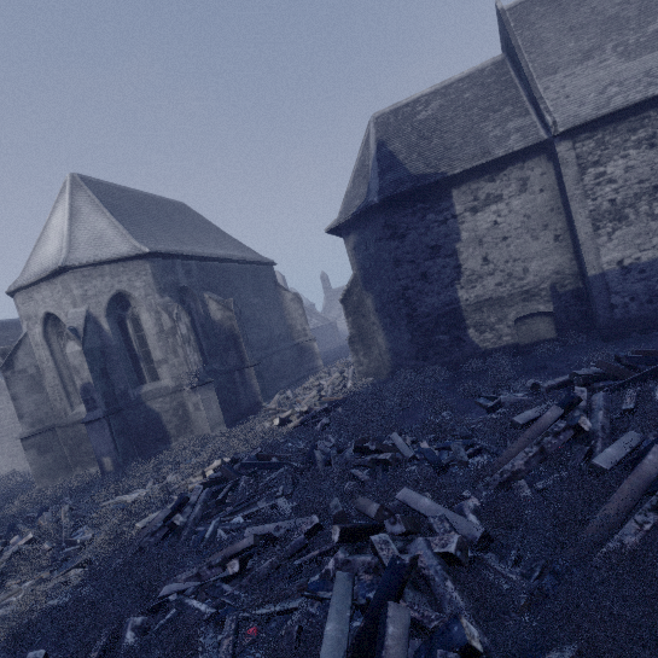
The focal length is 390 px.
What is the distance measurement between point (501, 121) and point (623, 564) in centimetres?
1460

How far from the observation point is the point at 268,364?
2086cm

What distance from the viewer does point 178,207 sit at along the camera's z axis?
22.2 meters

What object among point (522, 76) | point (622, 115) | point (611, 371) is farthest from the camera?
point (522, 76)

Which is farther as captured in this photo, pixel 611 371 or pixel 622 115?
pixel 622 115

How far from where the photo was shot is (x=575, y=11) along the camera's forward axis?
13.7 metres

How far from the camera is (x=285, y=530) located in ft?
18.4

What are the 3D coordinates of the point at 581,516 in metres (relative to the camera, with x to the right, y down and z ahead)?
(2.87, 2.13, 4.19)

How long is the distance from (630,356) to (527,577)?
6.43 meters

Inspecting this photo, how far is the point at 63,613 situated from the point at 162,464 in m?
7.68

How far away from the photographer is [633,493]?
13.6ft

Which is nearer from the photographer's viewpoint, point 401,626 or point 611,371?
point 401,626

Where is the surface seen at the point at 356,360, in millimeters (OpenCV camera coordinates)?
(1334, 1467, 17851)

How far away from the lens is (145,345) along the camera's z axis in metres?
15.4

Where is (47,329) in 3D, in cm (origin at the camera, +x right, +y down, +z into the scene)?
(-1040, 1, 1498)

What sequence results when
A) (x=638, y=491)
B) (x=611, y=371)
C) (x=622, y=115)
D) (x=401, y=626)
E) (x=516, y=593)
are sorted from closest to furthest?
(x=401, y=626) → (x=516, y=593) → (x=638, y=491) → (x=611, y=371) → (x=622, y=115)

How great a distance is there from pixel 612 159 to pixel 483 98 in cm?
568

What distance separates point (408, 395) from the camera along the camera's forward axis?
11880 millimetres

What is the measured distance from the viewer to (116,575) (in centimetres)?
619

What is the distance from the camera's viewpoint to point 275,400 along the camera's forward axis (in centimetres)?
1725

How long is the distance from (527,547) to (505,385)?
6.85m

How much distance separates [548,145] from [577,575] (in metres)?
13.5

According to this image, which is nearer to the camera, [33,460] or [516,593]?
[516,593]
